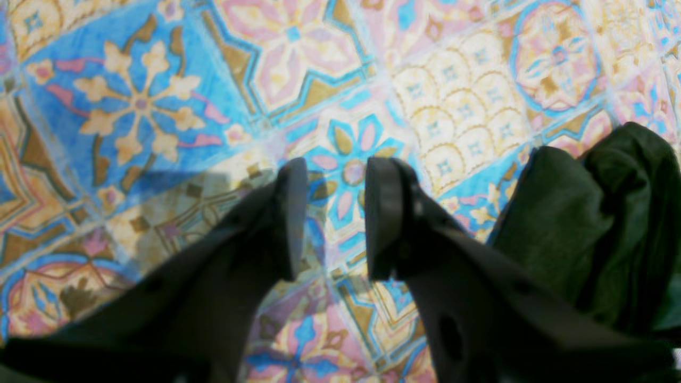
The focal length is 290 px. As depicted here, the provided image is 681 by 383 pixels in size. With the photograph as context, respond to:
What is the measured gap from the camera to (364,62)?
0.18 metres

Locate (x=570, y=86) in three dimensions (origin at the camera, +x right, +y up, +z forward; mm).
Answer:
(174, 84, 223)

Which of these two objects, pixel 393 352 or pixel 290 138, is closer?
pixel 290 138

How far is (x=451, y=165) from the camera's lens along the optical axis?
0.20 m

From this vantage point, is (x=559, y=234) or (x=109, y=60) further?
(x=559, y=234)

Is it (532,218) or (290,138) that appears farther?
(532,218)

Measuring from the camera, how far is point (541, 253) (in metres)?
0.21

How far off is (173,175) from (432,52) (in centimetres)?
17.8

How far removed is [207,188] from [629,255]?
1.017 feet

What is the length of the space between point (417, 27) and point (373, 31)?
0.103 ft

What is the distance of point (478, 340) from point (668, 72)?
1.128ft

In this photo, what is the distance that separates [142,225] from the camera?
0.16 meters

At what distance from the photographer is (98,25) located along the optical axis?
14.5 cm

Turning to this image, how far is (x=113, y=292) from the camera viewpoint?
0.520ft

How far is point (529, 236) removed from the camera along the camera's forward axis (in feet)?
0.69

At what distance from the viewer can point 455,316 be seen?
0.07 metres

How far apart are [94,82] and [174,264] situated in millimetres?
140

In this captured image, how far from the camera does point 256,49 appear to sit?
0.16 m

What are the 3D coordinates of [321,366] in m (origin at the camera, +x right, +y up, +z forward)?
(-0.017, -0.116, 0.195)

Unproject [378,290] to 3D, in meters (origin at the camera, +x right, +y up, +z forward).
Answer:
(0.022, -0.067, 0.201)

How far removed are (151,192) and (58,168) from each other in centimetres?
4.5
